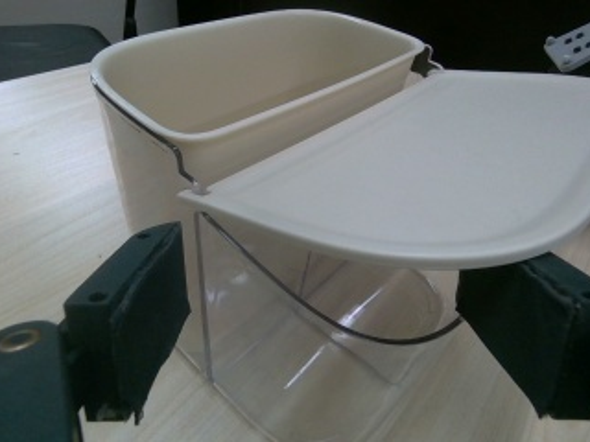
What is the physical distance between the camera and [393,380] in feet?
0.702

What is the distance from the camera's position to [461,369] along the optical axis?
225mm

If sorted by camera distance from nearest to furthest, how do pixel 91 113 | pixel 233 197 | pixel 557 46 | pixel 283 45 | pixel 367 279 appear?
pixel 233 197 < pixel 283 45 < pixel 367 279 < pixel 557 46 < pixel 91 113

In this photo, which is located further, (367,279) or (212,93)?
(367,279)

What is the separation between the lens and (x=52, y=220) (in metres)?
0.263

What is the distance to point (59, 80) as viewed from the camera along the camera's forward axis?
410 mm

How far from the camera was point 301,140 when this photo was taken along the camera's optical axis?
14.7 centimetres

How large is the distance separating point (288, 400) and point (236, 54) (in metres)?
0.174

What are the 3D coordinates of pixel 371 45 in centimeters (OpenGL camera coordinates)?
(4.1, 9.5, -21.6)

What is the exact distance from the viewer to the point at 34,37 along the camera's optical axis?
1.034m

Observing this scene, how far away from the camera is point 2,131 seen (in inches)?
12.95

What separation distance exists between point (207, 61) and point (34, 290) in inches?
6.34

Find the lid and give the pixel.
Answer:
(447, 166)

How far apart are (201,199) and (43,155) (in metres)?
0.276

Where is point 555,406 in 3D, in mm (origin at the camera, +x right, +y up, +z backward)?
(45, -32, -70)

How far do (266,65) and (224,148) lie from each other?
0.113 metres

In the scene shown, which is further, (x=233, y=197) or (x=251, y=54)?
(x=251, y=54)

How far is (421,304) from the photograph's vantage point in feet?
0.838
